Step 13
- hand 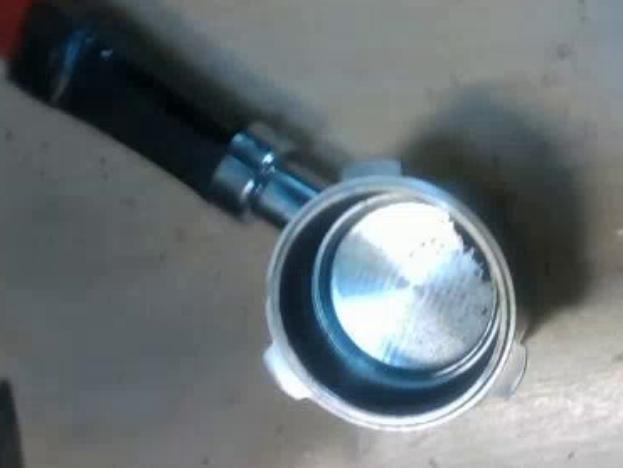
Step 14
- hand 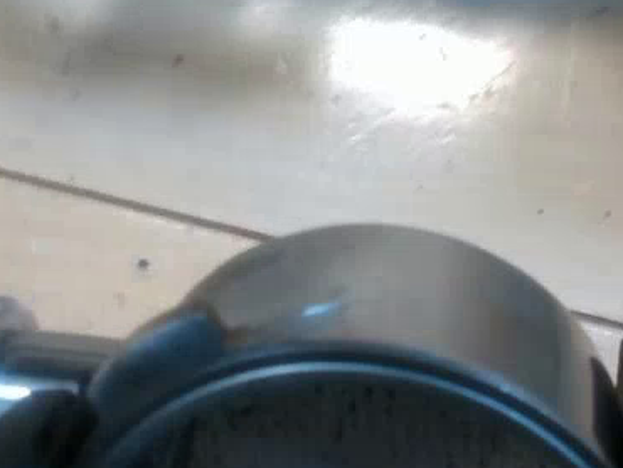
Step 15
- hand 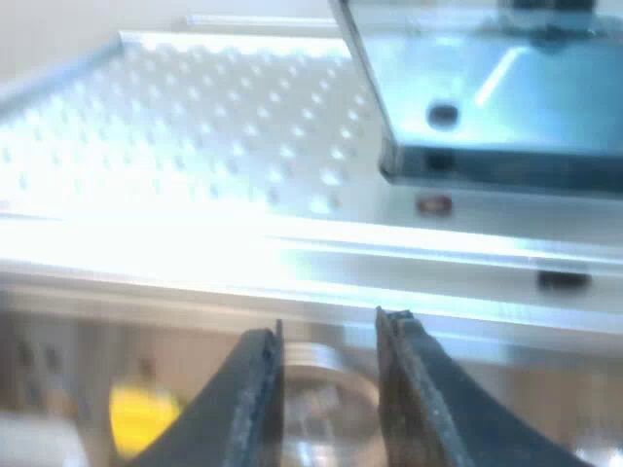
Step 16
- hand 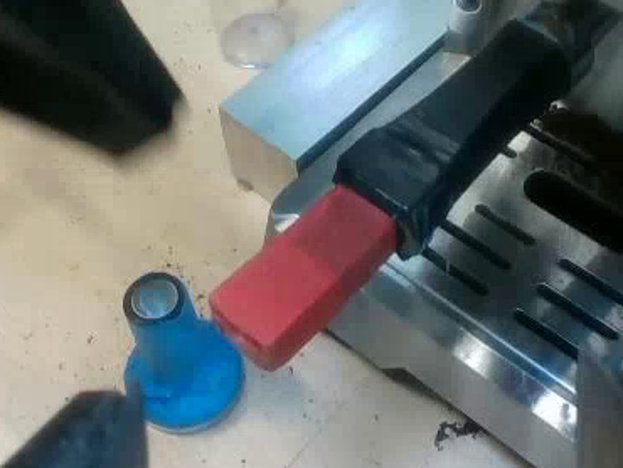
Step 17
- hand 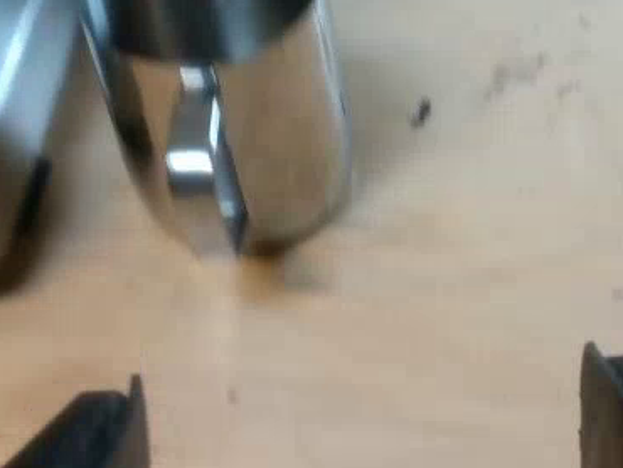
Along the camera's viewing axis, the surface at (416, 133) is 0.374 meters out.
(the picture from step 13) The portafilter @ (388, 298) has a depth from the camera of 0.255 meters.
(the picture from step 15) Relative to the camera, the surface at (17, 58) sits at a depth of 0.778 meters.
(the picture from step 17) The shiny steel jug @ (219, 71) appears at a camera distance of 0.282 meters.
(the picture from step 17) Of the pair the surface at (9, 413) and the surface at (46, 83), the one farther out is the surface at (46, 83).
